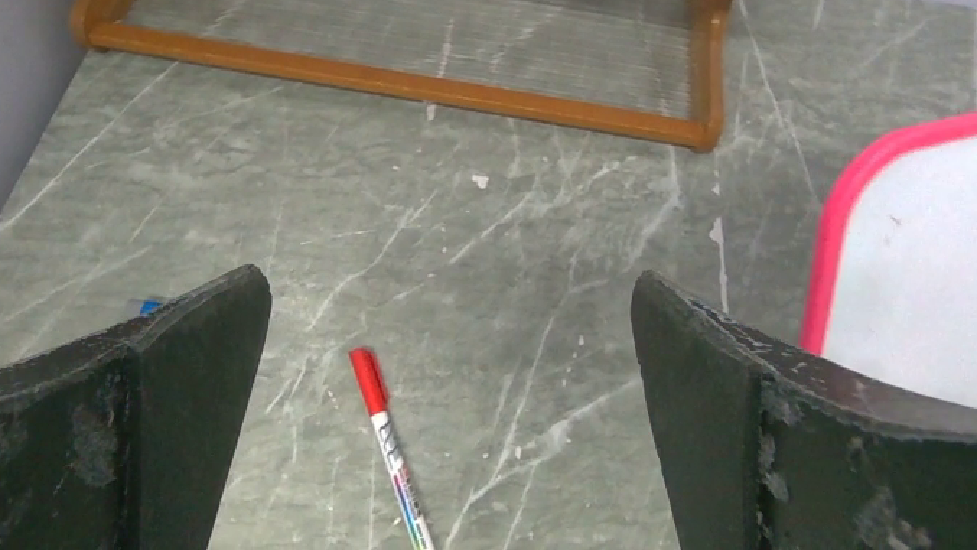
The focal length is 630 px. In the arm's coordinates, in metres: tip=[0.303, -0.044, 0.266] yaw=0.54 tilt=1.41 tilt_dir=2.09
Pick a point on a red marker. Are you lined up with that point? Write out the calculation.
Red marker: pixel (361, 355)
Spot straight below the gripper: (418, 448)
Error right in the image ≈ -0.039 m
Error up in the image ≈ 0.052 m
Image right, in the arm's axes = (cos(yaw), sin(yaw)) = (cos(0.54), sin(0.54)) = (0.858, 0.514)
Image up, in the arm's axes = (-sin(yaw), cos(yaw)) = (-0.514, 0.858)
Move = error right * image right + error up * image up = -0.039 * (0.858, 0.514) + 0.052 * (-0.514, 0.858) = (-0.060, 0.025) m
Target = tip + move = (0.303, -0.044) + (-0.060, 0.025) = (0.243, -0.019) m
Length of the move = sqrt((-0.060)^2 + 0.025^2) = 0.065 m
Lined up (within 0.02 m)? 0.065 >= 0.02, so no
